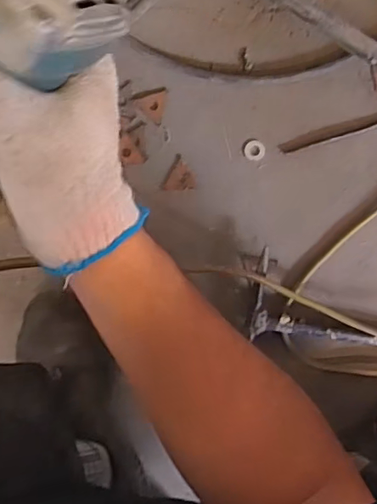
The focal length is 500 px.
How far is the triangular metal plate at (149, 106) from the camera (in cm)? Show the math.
Endpoints: (157, 88), (157, 124)
Physical size ≈ 4.2 cm
Apparent size = 124 - 88 = 36 px
Depth = focal length · physical size / apparent size = 500 · 4.2 / 36 = 58.3 cm
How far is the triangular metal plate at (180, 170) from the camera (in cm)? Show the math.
Endpoints: (177, 153), (177, 191)
Physical size ≈ 4.4 cm
Apparent size = 191 - 153 = 38 px
Depth = focal length · physical size / apparent size = 500 · 4.4 / 38 = 57.9 cm
